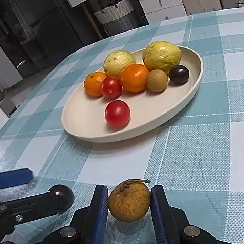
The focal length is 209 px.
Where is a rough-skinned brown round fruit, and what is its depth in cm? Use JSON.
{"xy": [129, 201], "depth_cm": 11.1}
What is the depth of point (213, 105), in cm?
20.4
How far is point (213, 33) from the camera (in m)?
0.325
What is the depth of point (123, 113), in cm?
22.1
